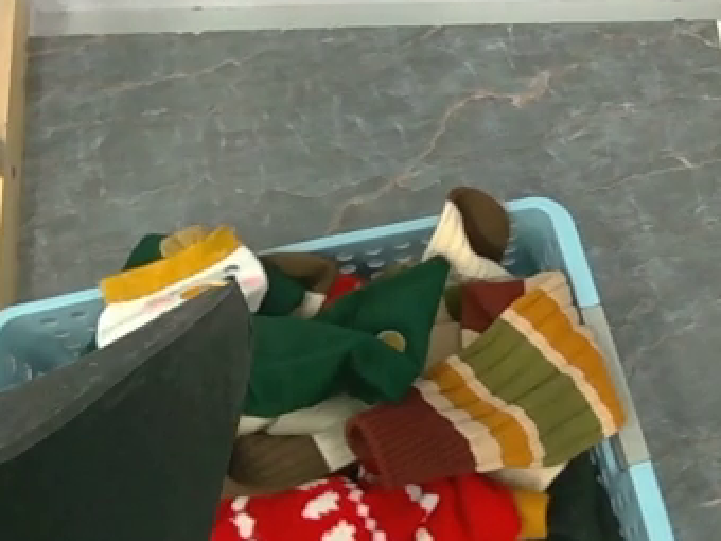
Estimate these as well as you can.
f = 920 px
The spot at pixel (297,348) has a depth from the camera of 408 millimeters.
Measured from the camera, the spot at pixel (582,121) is 584 millimeters away.
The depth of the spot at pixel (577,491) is 438 millimeters.
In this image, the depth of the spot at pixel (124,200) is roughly 592 millimeters.
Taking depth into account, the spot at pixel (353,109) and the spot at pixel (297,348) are 241 millimeters apart.
